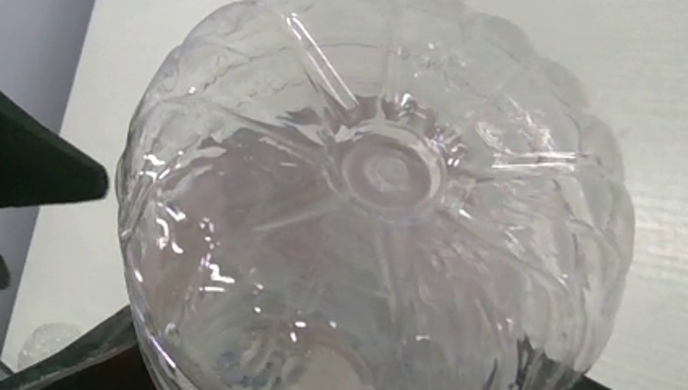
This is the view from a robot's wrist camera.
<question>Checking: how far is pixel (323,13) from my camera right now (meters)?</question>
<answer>0.106 meters.</answer>
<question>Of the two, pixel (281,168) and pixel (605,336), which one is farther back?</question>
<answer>Pixel (605,336).</answer>
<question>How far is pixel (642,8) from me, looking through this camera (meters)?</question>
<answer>0.350 meters.</answer>
